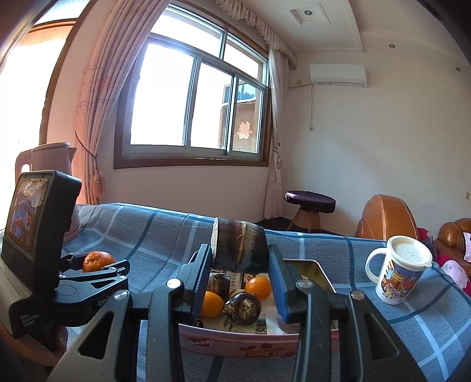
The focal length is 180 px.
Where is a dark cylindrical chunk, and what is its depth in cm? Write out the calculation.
Location: (240, 248)
Endpoints: (239, 273), (245, 221)
Size in the image = sqrt((245 - 239)^2 + (273 - 221)^2) = 52 px
True size ≈ 3.5 cm
Distance from the camera = focal length * true size / size in the image = 180 * 3.5 / 52 = 12.1 cm
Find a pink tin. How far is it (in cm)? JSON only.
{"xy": [235, 345], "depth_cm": 13.0}
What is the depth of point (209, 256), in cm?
10.7
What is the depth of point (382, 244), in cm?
29.9
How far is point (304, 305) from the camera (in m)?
0.07
